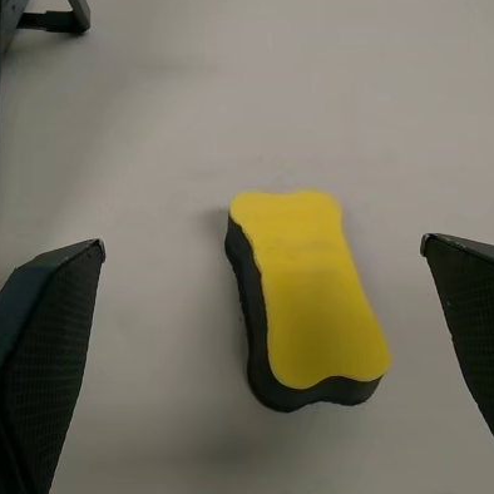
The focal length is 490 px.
Please tell me the depth of the eraser at pixel 305,299 as seen from the camera.
=> Depth: 14.5 cm.
Edge to edge, how wide is the eraser at pixel 305,299?
=> I'd say 3.7 cm.
